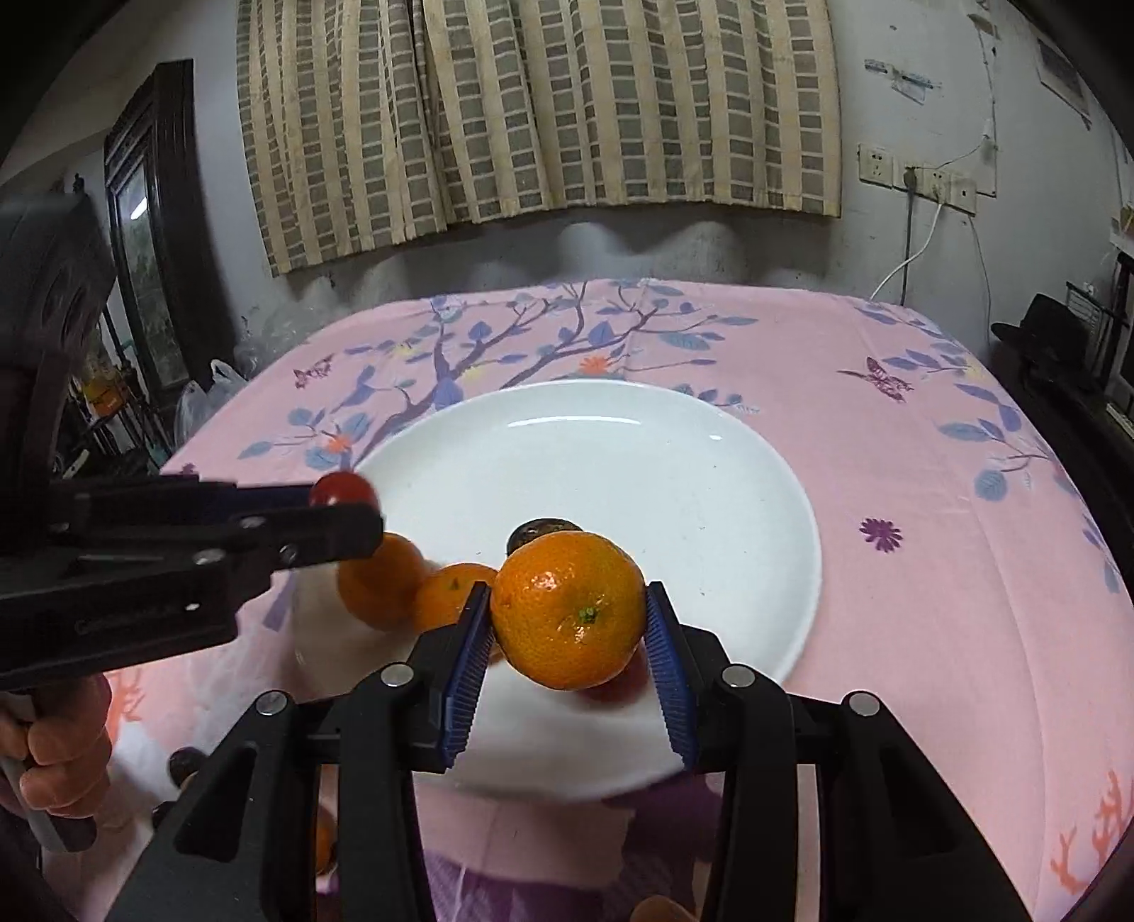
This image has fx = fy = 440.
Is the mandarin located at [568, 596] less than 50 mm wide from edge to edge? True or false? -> true
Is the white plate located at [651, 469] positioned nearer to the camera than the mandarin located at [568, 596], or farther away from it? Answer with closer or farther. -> farther
